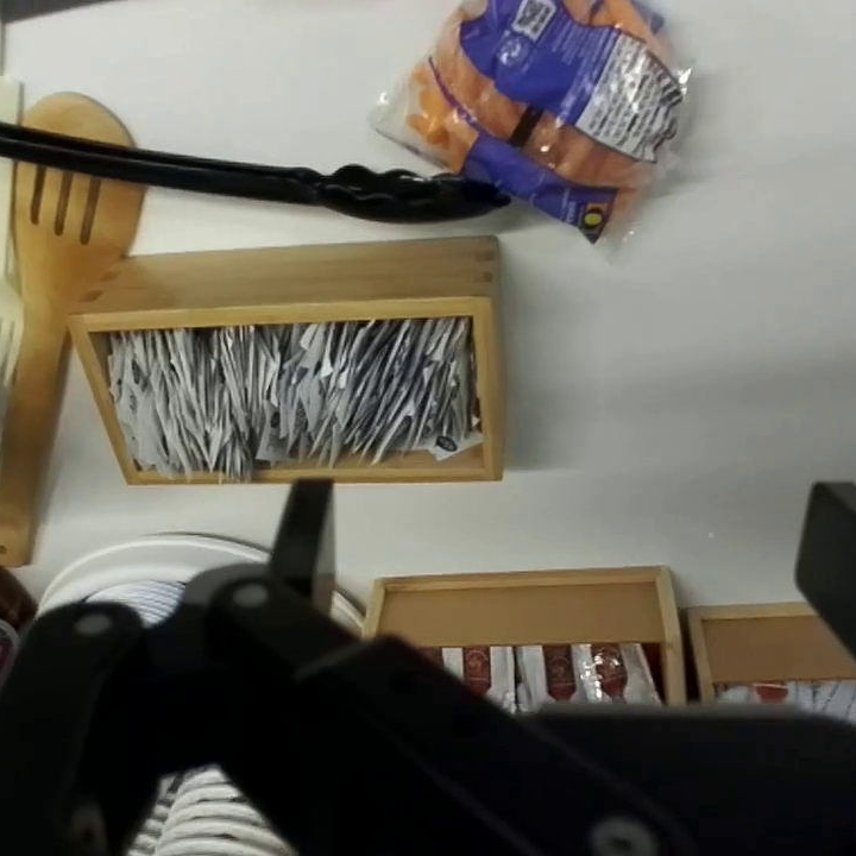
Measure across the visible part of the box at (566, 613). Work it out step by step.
Actual size: about 15.4 cm
Endpoints: (404, 577), (681, 639)
Apparent size = sqrt((681 - 404)^2 + (639 - 577)^2) = 284 px
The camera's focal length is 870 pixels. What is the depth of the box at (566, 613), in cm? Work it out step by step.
Distance = focal length * actual size / apparent size = 870 * 15.4 / 284 = 47.2 cm
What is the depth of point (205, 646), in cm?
11.1
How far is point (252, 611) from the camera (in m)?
0.11
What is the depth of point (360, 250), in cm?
38.0
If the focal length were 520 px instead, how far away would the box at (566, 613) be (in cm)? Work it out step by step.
Distance = focal length * actual size / apparent size = 520 * 15.4 / 284 = 28.2 cm
